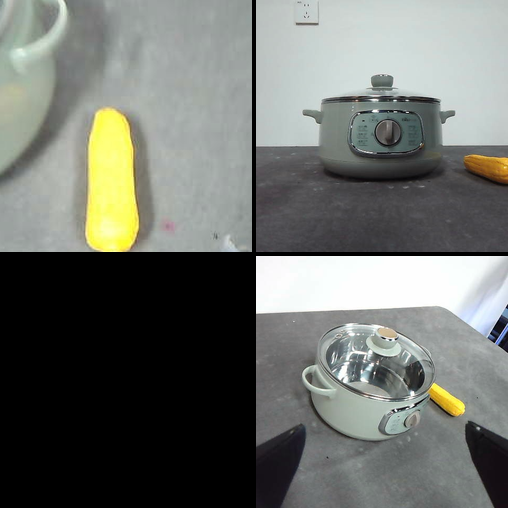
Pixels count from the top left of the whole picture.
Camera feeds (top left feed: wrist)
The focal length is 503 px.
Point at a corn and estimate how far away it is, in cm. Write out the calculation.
Position in the image: (111, 182)
Opposite edges: (87, 182), (136, 182)
Size in pixels = 136 - 87 = 49 px
True size ≈ 3.9 cm
Distance from the camera = focal length × true size / size in pixels = 503 × 3.9 / 49 = 40.0 cm
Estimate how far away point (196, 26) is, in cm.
50.1
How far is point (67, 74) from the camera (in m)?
0.506
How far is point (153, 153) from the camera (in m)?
0.441
